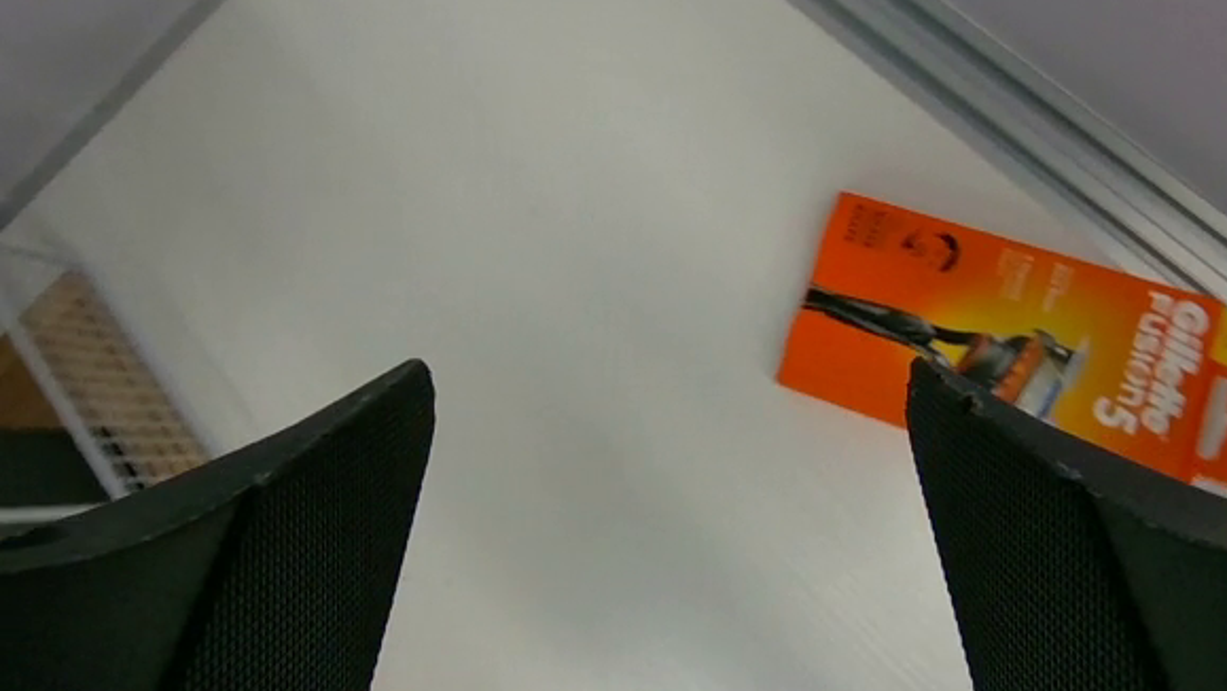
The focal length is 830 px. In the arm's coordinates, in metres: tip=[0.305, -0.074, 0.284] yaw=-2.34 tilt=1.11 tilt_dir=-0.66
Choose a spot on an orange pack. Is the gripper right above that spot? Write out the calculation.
Orange pack: pixel (1147, 369)
Spot straight below the gripper: (794, 433)
Gap right in the picture: about 0.157 m
Gap up in the picture: about 0.023 m
Picture right, in the arm's axes = (cos(yaw), sin(yaw)) = (cos(-2.34), sin(-2.34)) = (-0.696, -0.718)
Picture up, in the arm's axes = (-sin(yaw), cos(yaw)) = (0.718, -0.696)
Move = gap right * picture right + gap up * picture up = 0.157 * (-0.696, -0.718) + 0.023 * (0.718, -0.696) = (-0.093, -0.129) m
New position = tip + move = (0.305, -0.074) + (-0.093, -0.129) = (0.212, -0.203) m
Distance to move = sqrt((-0.093)^2 + (-0.129)^2) = 0.159 m
Lined up (within 0.02 m)? 0.159 >= 0.02, so no
